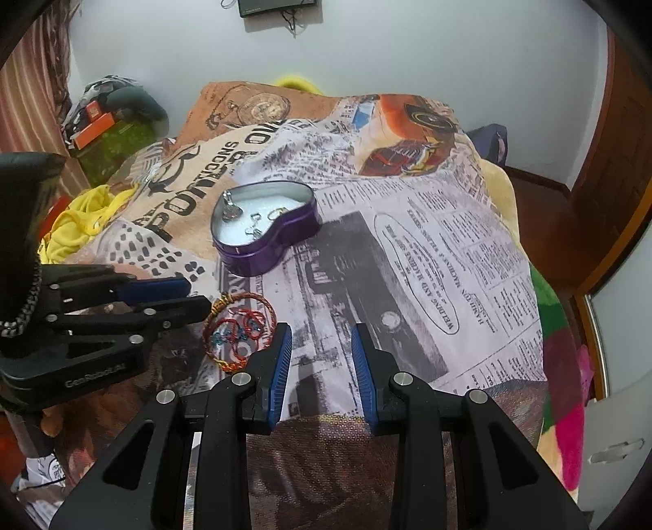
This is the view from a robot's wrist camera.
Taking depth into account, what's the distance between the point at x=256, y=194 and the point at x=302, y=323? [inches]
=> 6 in
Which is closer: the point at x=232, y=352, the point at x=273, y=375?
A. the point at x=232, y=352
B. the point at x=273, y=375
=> B
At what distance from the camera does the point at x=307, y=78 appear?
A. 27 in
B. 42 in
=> B
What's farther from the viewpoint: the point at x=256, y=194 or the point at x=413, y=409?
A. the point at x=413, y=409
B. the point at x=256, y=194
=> B
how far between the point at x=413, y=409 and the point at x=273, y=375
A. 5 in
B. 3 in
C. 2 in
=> C
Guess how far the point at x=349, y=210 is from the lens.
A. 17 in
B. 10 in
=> B
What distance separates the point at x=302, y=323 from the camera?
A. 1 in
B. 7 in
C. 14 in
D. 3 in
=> B
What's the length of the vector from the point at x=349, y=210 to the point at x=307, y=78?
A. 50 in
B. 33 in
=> A
